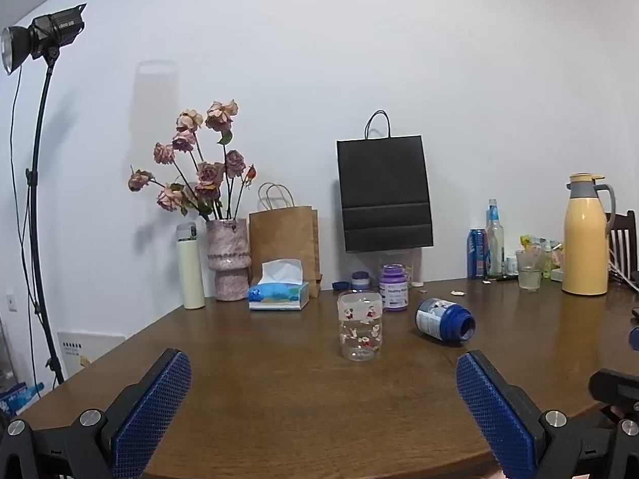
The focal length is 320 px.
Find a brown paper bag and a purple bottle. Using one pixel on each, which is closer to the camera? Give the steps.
Brown paper bag: at (280, 233), depth ≈ 90.9 cm
Purple bottle: at (394, 277), depth ≈ 67.3 cm
Depths: 67.3 < 90.9
Closer: purple bottle
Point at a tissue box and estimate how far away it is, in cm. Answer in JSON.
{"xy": [263, 295], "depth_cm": 74.7}
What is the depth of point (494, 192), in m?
0.982
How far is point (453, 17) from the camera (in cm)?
90.4
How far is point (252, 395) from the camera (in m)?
0.349
